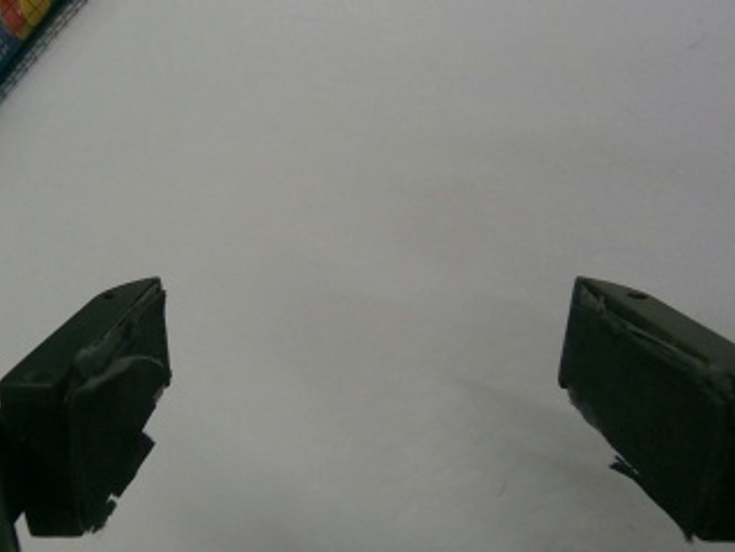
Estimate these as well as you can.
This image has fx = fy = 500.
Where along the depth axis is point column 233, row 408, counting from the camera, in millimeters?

Maybe 172 millimeters.

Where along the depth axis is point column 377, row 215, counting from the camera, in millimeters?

Maybe 190 millimeters.

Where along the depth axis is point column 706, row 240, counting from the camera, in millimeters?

Maybe 151 millimeters.

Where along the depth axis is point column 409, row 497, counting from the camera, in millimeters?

Maybe 142 millimeters.

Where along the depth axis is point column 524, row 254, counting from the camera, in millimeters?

Maybe 166 millimeters.

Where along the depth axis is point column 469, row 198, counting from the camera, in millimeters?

Maybe 181 millimeters.

